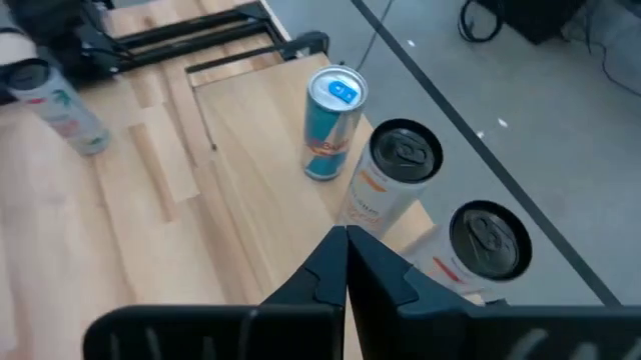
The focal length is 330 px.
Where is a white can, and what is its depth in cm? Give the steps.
Position in the image: (402, 156)
Opposite edges: (358, 161), (418, 195)
Apparent size = √((418 - 358)² + (195 - 161)²) = 69 px
True size ≈ 5.1 cm
Depth = focal length × true size / apparent size = 330 × 5.1 / 69 = 24.4 cm
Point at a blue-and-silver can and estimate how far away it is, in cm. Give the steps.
Position in the image: (337, 86)
Opposite edges: (304, 120), (356, 125)
Apparent size = √((356 - 304)² + (125 - 120)²) = 52 px
True size ≈ 4.9 cm
Depth = focal length × true size / apparent size = 330 × 4.9 / 52 = 31.1 cm
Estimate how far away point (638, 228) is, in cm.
154.6
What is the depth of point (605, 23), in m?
2.241
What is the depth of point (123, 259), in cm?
46.8
